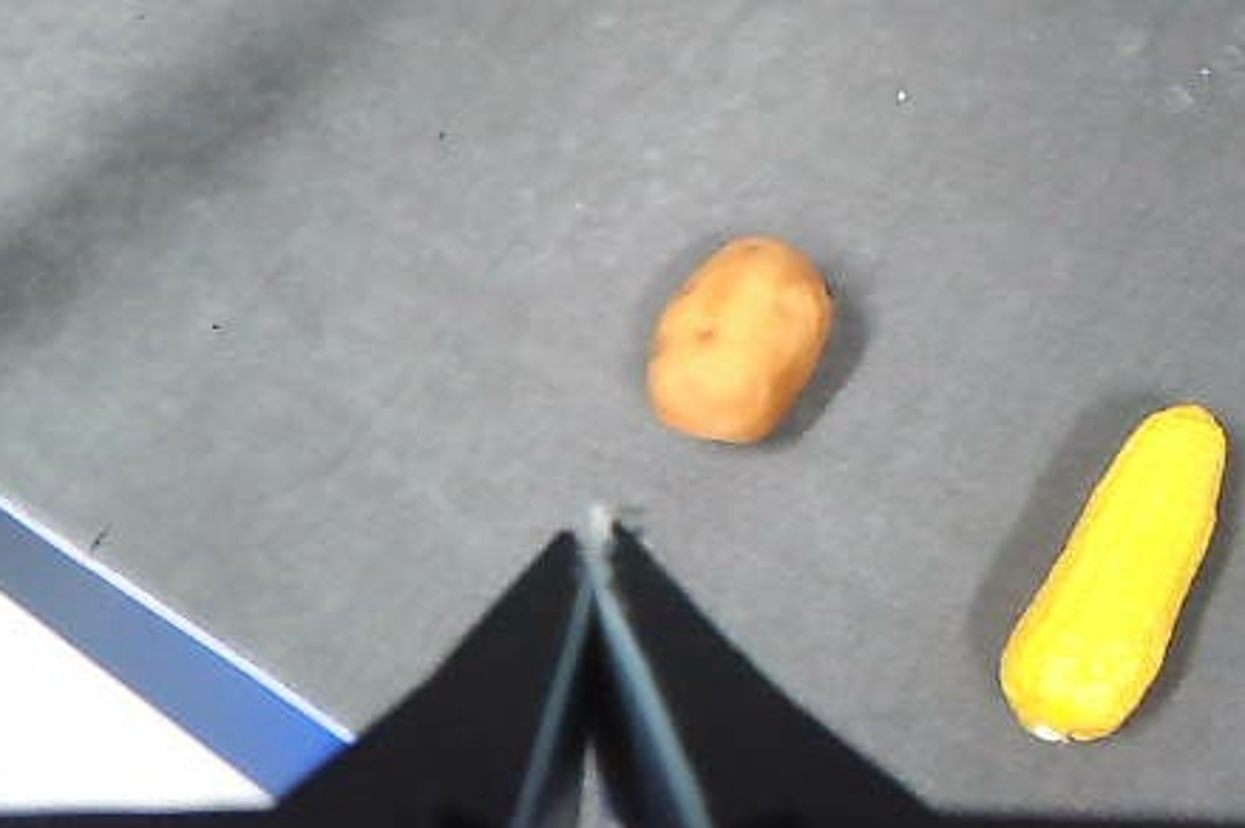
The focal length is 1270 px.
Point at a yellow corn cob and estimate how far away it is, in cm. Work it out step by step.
Location: (1090, 645)
Edge pixels: (1037, 736), (1216, 424)
Size in the image = sqrt((1216 - 1037)^2 + (736 - 424)^2) = 360 px
Real size ≈ 12.8 cm
Depth = focal length * real size / size in the image = 1270 * 12.8 / 360 = 45.2 cm
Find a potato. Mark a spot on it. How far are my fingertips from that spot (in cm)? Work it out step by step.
Where the fingertips would meet: pixel (596, 559), depth ≈ 13.4 cm
Potato: pixel (741, 333), depth ≈ 48.3 cm
Ahead = object depth - fingertip depth = 48.3 - 13.4 = 34.9 cm
Right of the fingertips ≈ 5.4 cm
Down from the fingertips ≈ -1.8 cm
Distance = sqrt(ahead^2 + right^2 + down^2) = sqrt(34.9^2 + 5.4^2 + (-1.8)^2) = 35.4 cm
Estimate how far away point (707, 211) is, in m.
0.584
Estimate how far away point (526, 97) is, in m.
0.641
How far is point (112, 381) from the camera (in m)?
0.592
